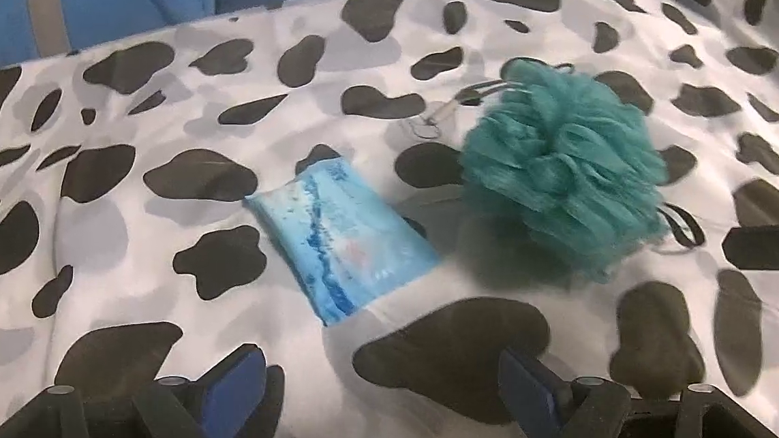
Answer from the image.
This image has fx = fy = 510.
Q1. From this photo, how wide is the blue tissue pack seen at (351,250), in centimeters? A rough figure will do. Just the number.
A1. 7

